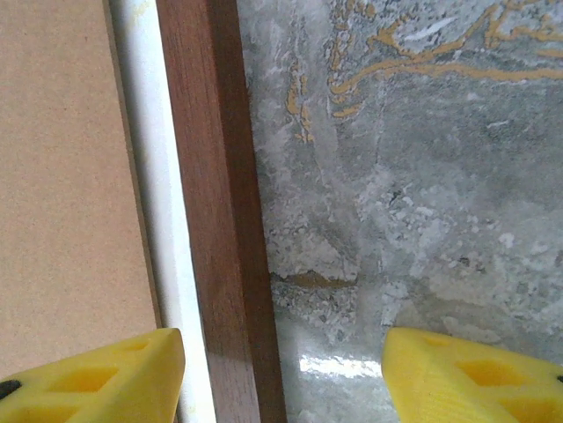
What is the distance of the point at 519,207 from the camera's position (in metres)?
0.075

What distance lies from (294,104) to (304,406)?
0.293ft

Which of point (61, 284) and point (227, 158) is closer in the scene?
point (227, 158)

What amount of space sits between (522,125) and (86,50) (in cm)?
13.2

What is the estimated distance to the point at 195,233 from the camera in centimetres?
9.4

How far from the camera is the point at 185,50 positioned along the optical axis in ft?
0.286

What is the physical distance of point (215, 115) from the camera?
8.6 cm

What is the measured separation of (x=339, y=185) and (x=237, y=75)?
4.0 centimetres

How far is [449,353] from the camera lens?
7.2 cm

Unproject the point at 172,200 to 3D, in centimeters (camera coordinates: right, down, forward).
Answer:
(-3.6, -0.4, 11.2)

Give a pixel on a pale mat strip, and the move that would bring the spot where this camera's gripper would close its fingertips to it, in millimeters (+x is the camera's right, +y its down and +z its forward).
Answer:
[154, 176], offset (-44, -47, 20)

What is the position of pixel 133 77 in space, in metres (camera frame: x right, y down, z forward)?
(-0.049, -0.044, 0.112)

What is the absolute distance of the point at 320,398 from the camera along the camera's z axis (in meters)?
0.102

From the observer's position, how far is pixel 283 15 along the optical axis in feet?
0.291

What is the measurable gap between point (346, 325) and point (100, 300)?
9.6cm

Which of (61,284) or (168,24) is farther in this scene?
(61,284)

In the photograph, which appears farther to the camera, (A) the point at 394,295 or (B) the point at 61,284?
(B) the point at 61,284

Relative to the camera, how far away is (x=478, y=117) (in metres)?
0.076
